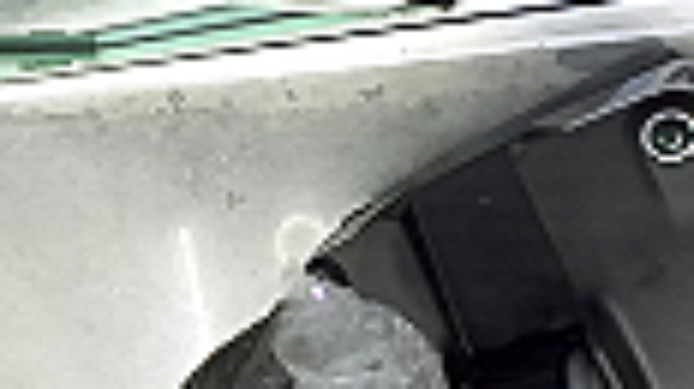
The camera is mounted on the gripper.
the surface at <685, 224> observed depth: 56.1 cm.
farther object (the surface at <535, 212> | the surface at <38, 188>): The surface at <38, 188>.
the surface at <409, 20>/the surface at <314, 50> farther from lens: The surface at <314, 50>.
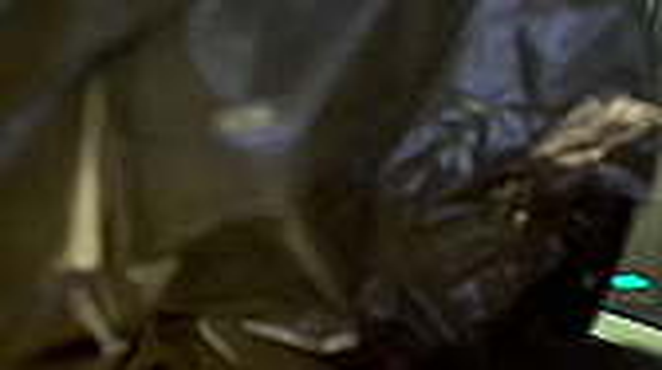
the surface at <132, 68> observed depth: 12.3 cm.
